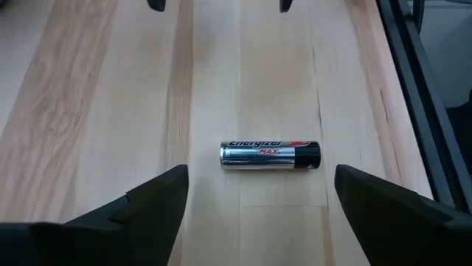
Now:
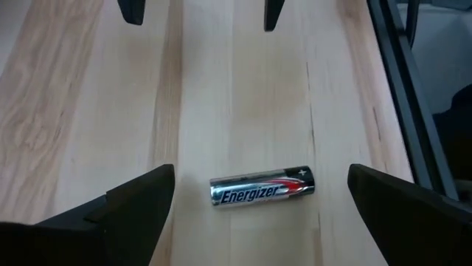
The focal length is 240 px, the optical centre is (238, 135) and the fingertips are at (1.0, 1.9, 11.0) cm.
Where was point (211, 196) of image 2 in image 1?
[221, 156]
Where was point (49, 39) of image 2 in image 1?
[70, 33]
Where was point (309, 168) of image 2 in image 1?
[316, 143]
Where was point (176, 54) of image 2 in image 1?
[187, 47]
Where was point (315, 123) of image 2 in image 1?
[322, 106]
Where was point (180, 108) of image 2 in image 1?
[191, 94]
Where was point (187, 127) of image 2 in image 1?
[198, 110]
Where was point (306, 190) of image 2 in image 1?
[312, 164]
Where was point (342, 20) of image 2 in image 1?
[348, 8]
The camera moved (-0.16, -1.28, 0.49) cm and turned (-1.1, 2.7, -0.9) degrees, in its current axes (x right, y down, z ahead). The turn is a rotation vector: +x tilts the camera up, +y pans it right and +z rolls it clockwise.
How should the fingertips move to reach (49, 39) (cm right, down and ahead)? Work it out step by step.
Match in image 1: (70, 33)
Lens distortion: small
Without the rotation = (70, 33) rotated by (1.1, -2.7, 0.9) degrees = (53, 21)
Parallax in y = 21 - 39 = -18 px
Pixels from centre = 21 - 135 = -114 px
Depth = (focal length × move down - pixels from centre × move ahead) / parallax = (240 × (-1.28) - (-114) × 0.49) / (-18) = (-307.2 - (-55.86)) / (-18) = -251.34 / (-18) = 14.0 cm
Right of the camera ≈ -11.2 cm
Down from the camera ≈ -5.6 cm
From the fingertips = (right, down, depth) - fingertips = (-11.2, -5.6, 14.0) - (1.0, 1.9, 11.0) = (-12.2, -7.5, 3.0) cm
Between the fingers? no
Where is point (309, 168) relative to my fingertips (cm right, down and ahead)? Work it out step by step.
Match in image 1: (316, 143)
Lens distortion: small
Without the rotation = (316, 143) rotated by (1.1, -2.7, 0.9) degrees = (304, 139)
Parallax in y = 139 - 168 = -29 px
Pixels from centre = 139 - 135 = 4 px
Depth = (focal length × move down - pixels from centre × move ahead) / parallax = (240 × (-1.28) - 4 × 0.49) / (-29) = (-307.2 - 1.96) / (-29) = -309.16 / (-29) = 10.7 cm
Right of the camera = (x - centre x) × depth / focal length = (309 - 238) × 10.7 / 240 = 3.2 cm
Down from the camera = (y - centre y) × depth / focal length = (168 - 135) × 10.7 / 240 = 1.5 cm
From the fingertips = (right, down, depth) - fingertips = (3.2, 1.5, 10.7) - (1.0, 1.9, 11.0) = (2.2, -0.4, -0.3) cm
Between the fingers? maybe
